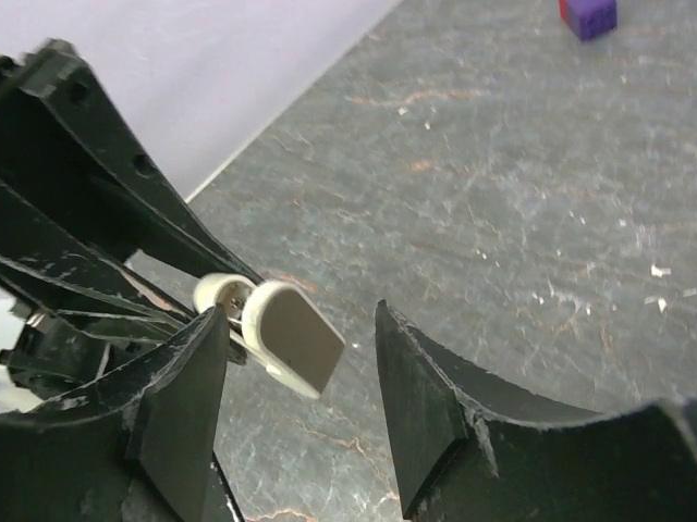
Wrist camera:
(1) is the point at (115, 175) more distant from the lens than the point at (76, 343)
Solution: no
(2) is the point at (354, 74) more distant from the lens than the point at (521, 134)
Solution: yes
(3) is the point at (564, 187) more distant from the lens than the point at (293, 137)
Solution: no
(4) Report the depth value at the point at (334, 394).
Solution: approximately 15.5 inches
(5) how far the point at (293, 137) from the point at (564, 187)
Solution: approximately 13.6 inches
